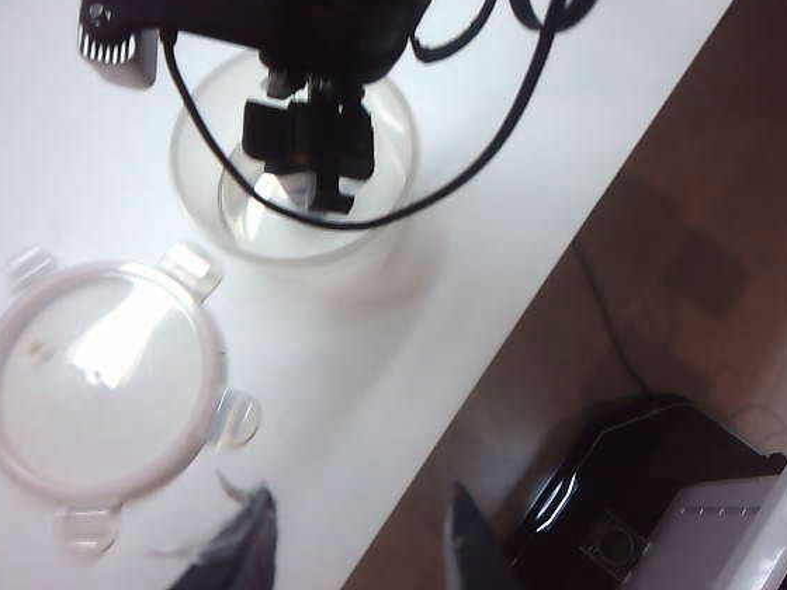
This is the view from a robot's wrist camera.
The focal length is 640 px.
Input: gap between jaw tips and the tub at (276, 236), in millimetres?
Output: 380 millimetres.
